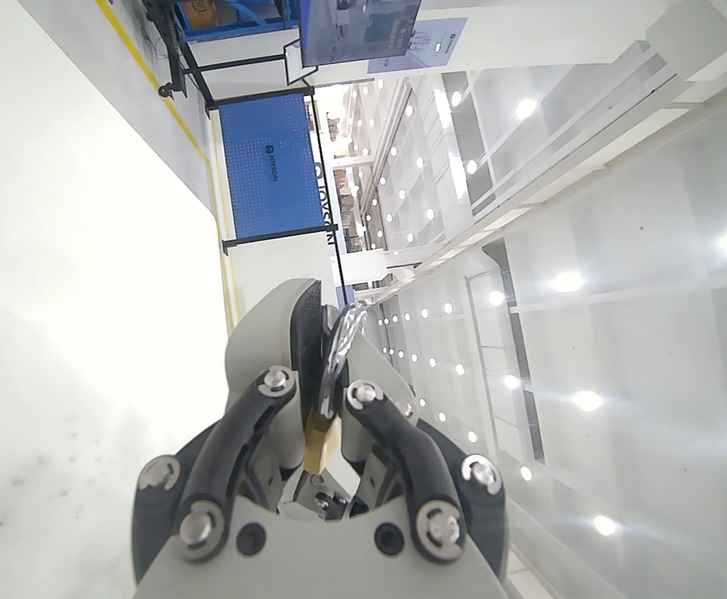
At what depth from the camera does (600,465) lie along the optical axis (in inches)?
154.37

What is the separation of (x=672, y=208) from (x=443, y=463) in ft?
14.659

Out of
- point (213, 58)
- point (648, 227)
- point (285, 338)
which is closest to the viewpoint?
point (285, 338)

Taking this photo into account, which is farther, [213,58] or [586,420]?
[586,420]

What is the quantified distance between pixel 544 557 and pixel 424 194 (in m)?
5.886

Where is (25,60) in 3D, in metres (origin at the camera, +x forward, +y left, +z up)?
(0.207, 0.256, 0.185)

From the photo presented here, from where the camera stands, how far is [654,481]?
11.161 feet

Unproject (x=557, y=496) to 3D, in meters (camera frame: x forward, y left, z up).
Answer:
(4.420, -2.624, -2.663)

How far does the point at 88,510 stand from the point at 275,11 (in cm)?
319.4

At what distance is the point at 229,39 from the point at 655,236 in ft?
14.497

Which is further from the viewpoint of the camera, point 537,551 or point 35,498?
point 537,551

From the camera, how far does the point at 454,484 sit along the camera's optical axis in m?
0.073

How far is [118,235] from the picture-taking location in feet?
1.033

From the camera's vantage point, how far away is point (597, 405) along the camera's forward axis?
3.976 meters

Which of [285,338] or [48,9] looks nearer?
[285,338]

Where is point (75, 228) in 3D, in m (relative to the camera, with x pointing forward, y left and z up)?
(0.251, 0.248, 0.063)

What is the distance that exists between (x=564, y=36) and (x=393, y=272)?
4.115 m

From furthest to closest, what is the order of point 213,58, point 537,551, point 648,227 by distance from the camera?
point 537,551, point 648,227, point 213,58

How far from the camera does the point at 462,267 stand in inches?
235.10

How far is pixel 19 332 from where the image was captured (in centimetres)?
18.4

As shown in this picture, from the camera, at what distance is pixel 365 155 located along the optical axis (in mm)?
6230

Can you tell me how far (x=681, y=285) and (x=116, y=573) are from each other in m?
4.457

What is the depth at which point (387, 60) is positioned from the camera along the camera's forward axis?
3.059 meters
